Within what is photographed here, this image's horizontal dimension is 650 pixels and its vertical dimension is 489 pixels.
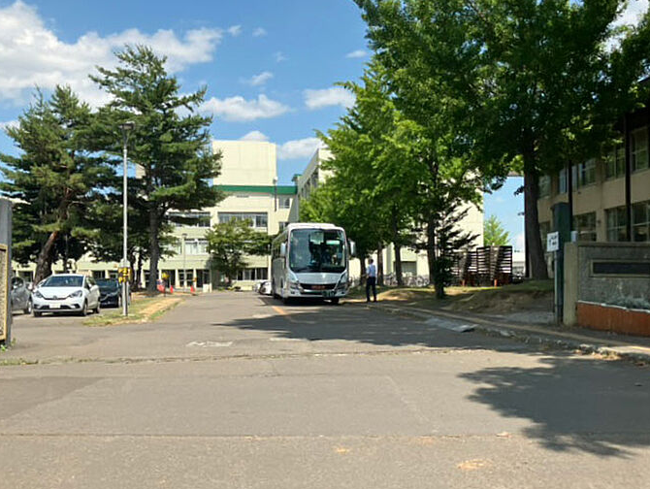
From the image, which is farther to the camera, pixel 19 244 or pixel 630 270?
pixel 19 244

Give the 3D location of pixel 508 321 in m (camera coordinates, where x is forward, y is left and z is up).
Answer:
(17.32, -4.62, -1.94)

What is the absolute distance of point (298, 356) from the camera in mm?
11655

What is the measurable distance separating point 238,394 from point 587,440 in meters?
4.02

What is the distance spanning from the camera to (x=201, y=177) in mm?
50257

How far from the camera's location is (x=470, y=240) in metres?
43.2

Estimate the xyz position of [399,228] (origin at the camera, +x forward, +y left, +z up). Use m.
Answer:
(41.01, -4.41, 0.95)

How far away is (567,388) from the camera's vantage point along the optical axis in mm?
8169

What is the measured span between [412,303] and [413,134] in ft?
26.9

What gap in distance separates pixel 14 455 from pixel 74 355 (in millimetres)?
6873

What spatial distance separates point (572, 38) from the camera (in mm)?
19141

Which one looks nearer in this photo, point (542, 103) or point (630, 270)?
point (630, 270)

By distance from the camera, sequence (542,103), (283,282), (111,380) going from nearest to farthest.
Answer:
(111,380) → (542,103) → (283,282)

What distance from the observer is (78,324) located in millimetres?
20657

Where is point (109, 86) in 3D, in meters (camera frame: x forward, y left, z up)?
(48.31, 14.90, 10.89)

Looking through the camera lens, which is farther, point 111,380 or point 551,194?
point 551,194

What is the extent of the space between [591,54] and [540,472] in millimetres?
17989

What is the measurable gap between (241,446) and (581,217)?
3026cm

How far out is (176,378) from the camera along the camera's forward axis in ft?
30.9

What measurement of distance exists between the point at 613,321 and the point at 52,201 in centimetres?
4688

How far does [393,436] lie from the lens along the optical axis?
6.08 metres

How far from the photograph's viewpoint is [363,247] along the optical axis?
45.7 m

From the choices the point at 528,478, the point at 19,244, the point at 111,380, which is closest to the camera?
the point at 528,478
